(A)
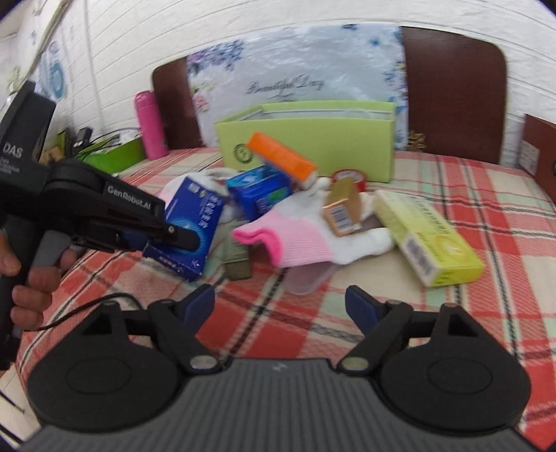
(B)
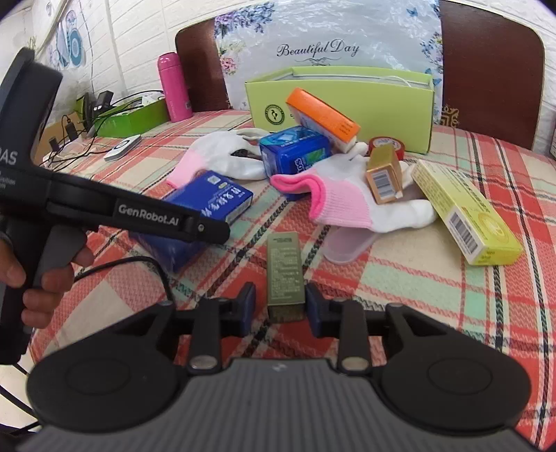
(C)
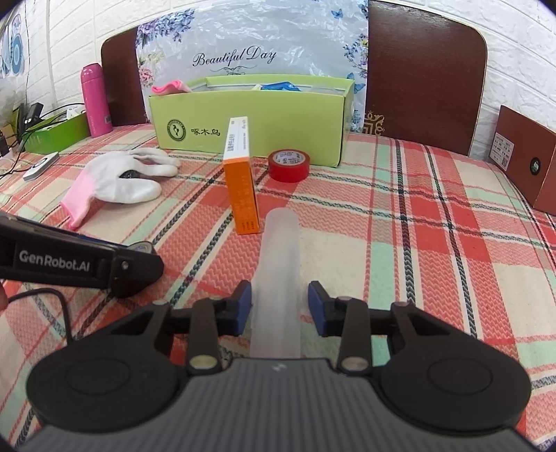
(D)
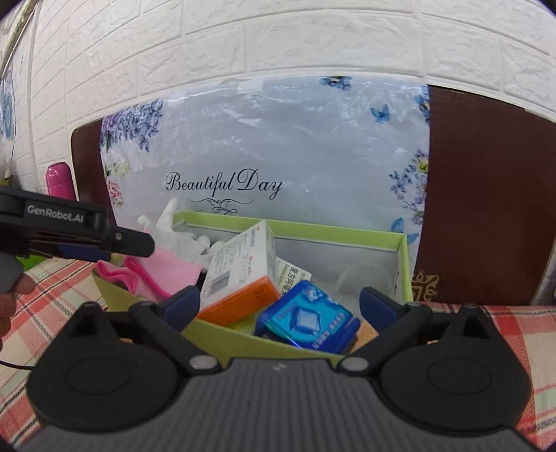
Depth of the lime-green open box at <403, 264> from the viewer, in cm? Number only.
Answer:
19.9
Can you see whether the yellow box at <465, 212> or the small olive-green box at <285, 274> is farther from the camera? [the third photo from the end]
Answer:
yellow box
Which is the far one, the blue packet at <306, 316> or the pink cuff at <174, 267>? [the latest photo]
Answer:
pink cuff
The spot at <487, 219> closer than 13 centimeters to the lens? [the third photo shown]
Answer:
nope
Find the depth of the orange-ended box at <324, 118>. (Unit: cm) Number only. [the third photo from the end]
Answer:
20.0
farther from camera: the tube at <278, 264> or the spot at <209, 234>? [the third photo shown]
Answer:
spot at <209, 234>
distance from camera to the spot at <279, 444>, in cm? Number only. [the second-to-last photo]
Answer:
3.3
